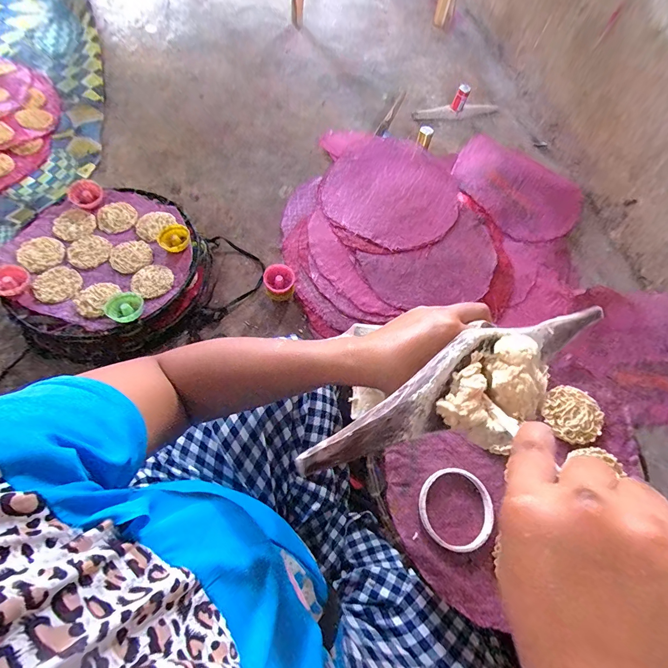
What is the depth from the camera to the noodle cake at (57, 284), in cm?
64.8
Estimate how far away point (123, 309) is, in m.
0.617
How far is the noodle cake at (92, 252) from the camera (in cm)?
68.8
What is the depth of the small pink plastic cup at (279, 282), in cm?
74.4
